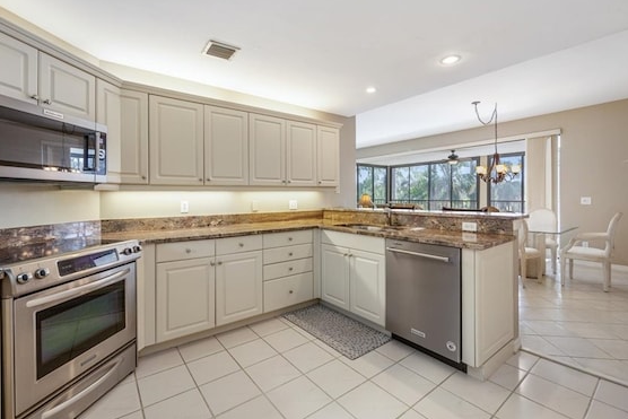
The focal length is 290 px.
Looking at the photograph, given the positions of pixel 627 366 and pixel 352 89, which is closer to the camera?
pixel 627 366

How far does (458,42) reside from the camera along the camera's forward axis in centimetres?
237

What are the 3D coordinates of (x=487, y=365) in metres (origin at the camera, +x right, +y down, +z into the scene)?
(1.18, 1.06, 2.04)

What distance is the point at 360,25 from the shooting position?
2.13 metres

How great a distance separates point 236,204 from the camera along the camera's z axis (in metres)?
3.31

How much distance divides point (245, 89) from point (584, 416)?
12.3 feet

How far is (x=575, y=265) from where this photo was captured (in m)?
5.01

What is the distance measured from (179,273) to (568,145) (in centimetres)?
633

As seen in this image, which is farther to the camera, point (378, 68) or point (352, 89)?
point (352, 89)

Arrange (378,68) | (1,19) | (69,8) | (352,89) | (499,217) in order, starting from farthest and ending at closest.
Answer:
(352,89), (378,68), (499,217), (69,8), (1,19)

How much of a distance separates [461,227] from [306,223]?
1669 mm

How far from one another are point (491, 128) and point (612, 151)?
1882mm

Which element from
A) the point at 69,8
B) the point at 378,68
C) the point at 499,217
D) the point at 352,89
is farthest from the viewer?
the point at 352,89

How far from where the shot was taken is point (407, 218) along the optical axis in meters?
3.11

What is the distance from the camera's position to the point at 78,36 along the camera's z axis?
217 cm

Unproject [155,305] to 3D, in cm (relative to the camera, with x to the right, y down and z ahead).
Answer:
(-122, 73, 222)

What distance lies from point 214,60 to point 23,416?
2.68 metres

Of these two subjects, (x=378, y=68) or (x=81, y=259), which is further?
(x=378, y=68)

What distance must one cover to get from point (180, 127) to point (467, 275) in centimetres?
261

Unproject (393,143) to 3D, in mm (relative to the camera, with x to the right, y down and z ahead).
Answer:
(2162, -1794, 8103)

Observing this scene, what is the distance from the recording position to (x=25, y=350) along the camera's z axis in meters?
1.39

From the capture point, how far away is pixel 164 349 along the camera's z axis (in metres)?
2.34

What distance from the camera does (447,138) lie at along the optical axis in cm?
684
